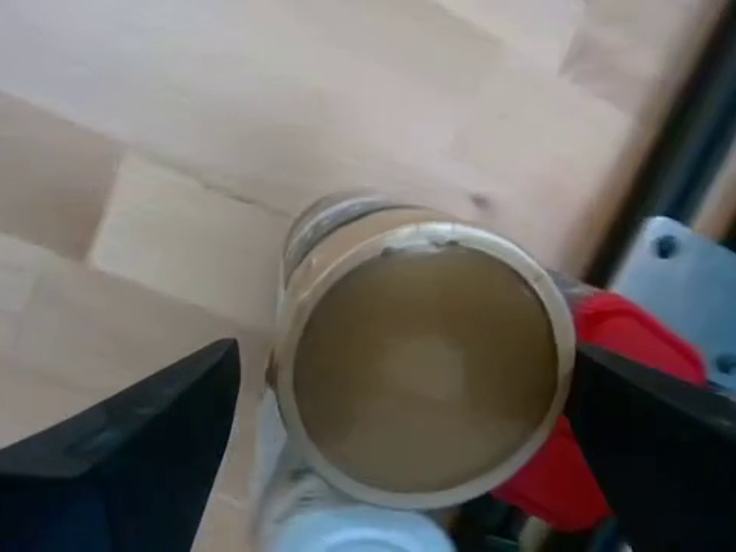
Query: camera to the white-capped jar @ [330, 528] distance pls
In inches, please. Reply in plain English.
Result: From the viewpoint of this photo, the white-capped jar @ [330, 528] is 4.4 inches away.
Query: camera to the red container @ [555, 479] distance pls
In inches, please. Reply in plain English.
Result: From the viewpoint of this photo, the red container @ [555, 479] is 5.5 inches away.
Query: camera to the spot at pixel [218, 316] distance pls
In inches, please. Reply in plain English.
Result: From the viewpoint of this photo, the spot at pixel [218, 316] is 8.0 inches away.
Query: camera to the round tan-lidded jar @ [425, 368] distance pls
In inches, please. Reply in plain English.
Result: From the viewpoint of this photo, the round tan-lidded jar @ [425, 368] is 4.0 inches away.
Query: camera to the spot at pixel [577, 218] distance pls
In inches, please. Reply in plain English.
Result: From the viewpoint of this photo, the spot at pixel [577, 218] is 8.5 inches away.
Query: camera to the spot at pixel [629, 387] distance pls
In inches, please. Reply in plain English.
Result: From the viewpoint of this photo, the spot at pixel [629, 387] is 3.4 inches away.
